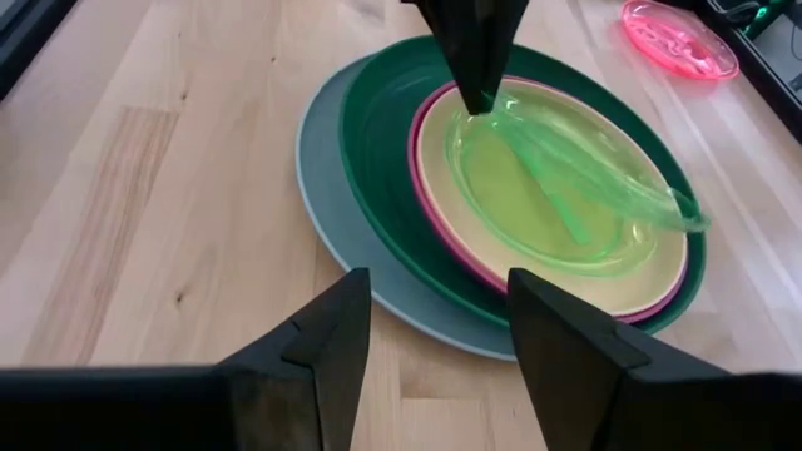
Q: lateral delta fingertips to the lime green plate at (526, 206)
Answer in millimeters. Roughly is fine.
A: 70 right
Q: What distance along the pointing axis separates the jaws from the lime green plate at (526, 206), in millimeters? Roughly is fine.
A: 154
